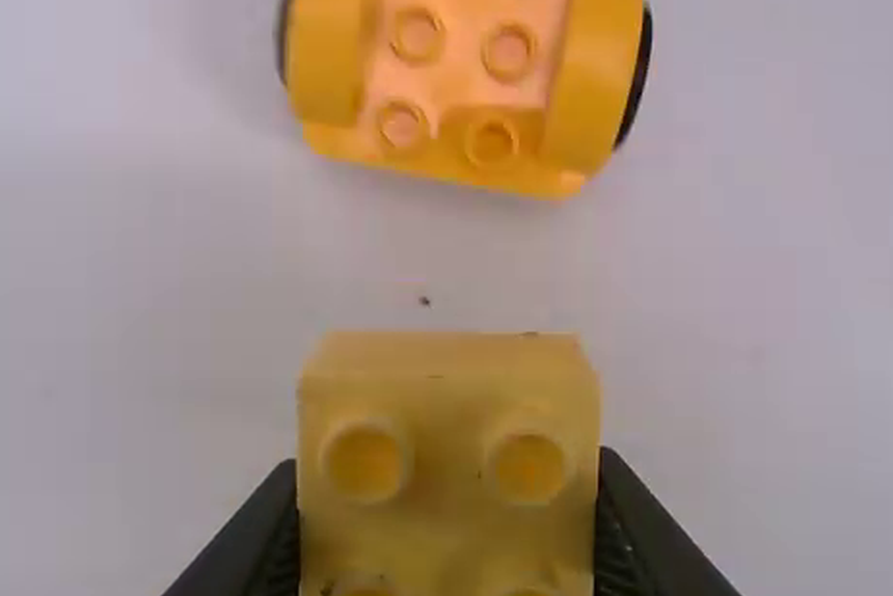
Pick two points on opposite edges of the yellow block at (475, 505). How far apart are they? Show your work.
Actual size ≈ 3.1 cm
Endpoints: (297, 505), (595, 505)
Size in pixels = 595 - 297 = 298 px
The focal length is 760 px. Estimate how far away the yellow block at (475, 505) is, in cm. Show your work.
Distance from the camera = focal length * actual size / size in pixels = 760 * 3.1 / 298 = 7.9 cm
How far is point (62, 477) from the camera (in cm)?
15.9
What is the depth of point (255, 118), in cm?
15.2
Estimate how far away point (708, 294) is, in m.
0.15
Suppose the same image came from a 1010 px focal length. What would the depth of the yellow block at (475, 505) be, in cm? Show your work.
Distance from the camera = focal length * actual size / size in pixels = 1010 * 3.1 / 298 = 10.5 cm
